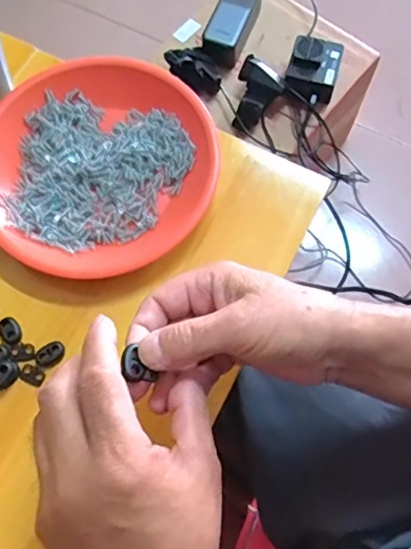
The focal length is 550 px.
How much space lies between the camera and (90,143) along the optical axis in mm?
458

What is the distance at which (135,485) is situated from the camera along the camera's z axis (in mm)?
260

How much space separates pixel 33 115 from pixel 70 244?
12.3 centimetres

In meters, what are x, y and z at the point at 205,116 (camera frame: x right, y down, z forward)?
(0.000, -0.132, 0.450)

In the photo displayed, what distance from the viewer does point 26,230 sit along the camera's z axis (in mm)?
430

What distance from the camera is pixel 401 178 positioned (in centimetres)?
105.8

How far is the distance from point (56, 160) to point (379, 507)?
38.4 centimetres

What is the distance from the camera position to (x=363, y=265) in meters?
0.976

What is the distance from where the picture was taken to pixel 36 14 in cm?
120.9

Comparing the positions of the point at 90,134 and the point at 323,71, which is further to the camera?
the point at 323,71

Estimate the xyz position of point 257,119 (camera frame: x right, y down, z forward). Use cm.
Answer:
(7.4, -22.1, 76.7)

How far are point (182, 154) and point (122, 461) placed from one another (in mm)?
268

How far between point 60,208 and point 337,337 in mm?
249

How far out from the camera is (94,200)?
44.8 centimetres

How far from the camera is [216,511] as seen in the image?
0.286 m

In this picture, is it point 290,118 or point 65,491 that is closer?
point 65,491

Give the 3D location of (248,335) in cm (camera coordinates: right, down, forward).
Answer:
(2.4, 3.3, 30.1)

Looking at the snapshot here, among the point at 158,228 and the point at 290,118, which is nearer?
the point at 158,228

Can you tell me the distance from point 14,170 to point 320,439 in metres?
0.334

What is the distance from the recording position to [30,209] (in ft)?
1.444

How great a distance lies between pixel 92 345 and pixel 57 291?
0.157 m

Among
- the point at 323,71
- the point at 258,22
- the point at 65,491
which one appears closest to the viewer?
the point at 65,491

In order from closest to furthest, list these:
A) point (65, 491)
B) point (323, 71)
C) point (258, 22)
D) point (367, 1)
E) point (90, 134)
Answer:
point (65, 491) → point (90, 134) → point (323, 71) → point (258, 22) → point (367, 1)
